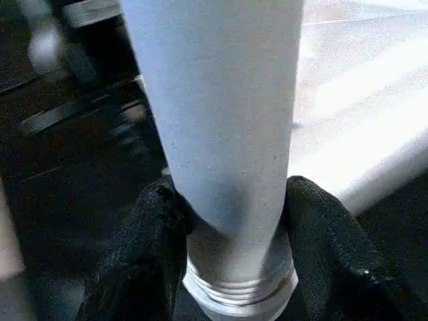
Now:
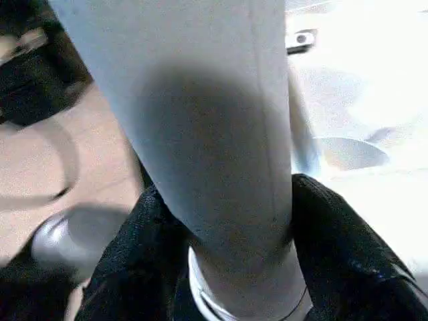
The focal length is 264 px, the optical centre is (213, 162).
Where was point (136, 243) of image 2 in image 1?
on the gripper
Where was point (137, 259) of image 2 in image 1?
on the gripper
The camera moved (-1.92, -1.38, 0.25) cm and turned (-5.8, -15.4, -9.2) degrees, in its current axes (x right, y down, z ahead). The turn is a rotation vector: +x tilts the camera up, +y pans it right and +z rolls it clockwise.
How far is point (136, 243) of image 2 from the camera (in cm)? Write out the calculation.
Same point in image 1: it moves with the camera, so can't triangulate
Depth ≈ 7.0 cm
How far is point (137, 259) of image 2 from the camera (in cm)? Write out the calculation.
Same point in image 1: it moves with the camera, so can't triangulate
Depth ≈ 6.6 cm
